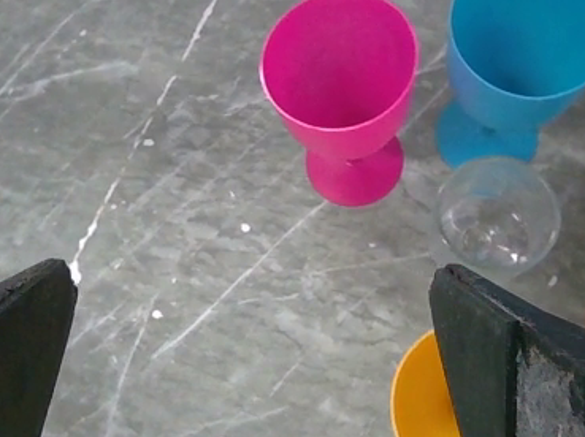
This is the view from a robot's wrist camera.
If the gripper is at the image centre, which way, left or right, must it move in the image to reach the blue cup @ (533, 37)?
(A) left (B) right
B

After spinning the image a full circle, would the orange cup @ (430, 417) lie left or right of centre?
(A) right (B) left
A

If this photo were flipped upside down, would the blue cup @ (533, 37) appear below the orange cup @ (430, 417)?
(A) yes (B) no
A

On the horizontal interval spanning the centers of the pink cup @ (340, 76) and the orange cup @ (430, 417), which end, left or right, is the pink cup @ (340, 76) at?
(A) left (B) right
A

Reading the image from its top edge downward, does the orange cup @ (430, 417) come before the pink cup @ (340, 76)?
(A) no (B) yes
A

